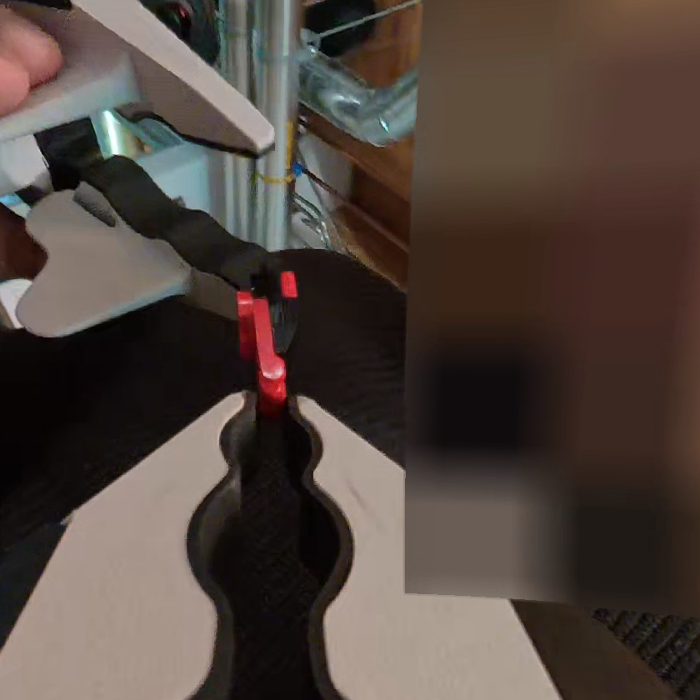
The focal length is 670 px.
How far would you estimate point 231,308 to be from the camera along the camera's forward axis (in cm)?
19.7

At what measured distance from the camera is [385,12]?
323.3 cm

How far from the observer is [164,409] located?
28.7 centimetres

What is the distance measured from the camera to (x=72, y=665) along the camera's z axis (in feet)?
0.218

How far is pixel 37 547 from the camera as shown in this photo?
84 mm
